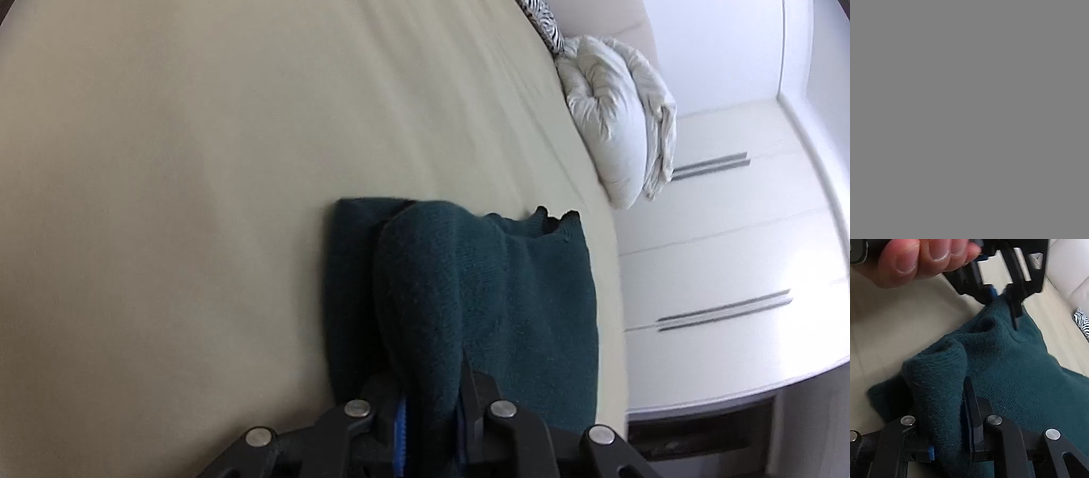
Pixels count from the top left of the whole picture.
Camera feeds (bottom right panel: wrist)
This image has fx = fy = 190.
### Estimate the distance between the camera and the point at (874, 296). Report lengths in m. Tell me briefly.
0.12m from the camera.

### Which is nearer in depth, the point at (858, 322) or the point at (1070, 325)? Tell me briefly.
The point at (858, 322).

### How far back from the lens is the point at (932, 323) in m? Tell me briefly.
Around 0.15m.

